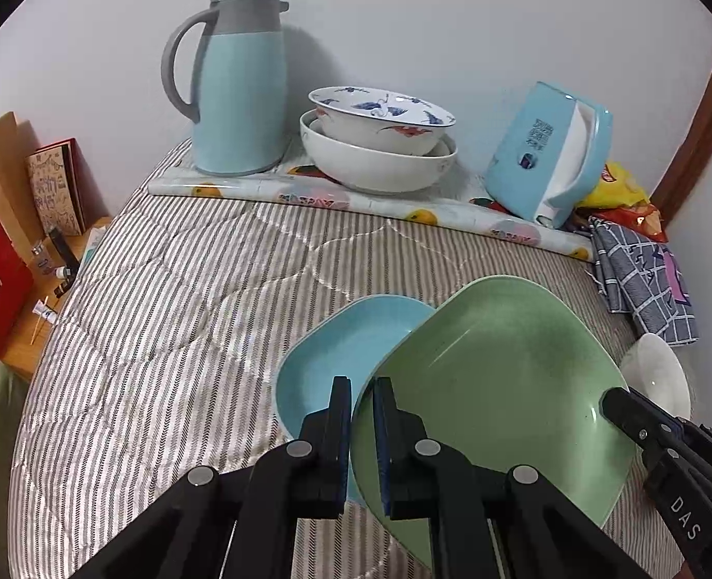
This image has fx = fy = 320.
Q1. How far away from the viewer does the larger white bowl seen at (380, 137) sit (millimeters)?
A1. roughly 295 millimeters

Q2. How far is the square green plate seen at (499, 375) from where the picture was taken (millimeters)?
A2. roughly 156 millimeters

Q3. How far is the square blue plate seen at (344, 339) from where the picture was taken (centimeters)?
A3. roughly 23 centimeters

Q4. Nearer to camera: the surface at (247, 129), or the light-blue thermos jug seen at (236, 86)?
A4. the light-blue thermos jug seen at (236, 86)

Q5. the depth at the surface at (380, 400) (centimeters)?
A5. roughly 10 centimeters

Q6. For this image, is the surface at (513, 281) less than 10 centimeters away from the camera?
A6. no

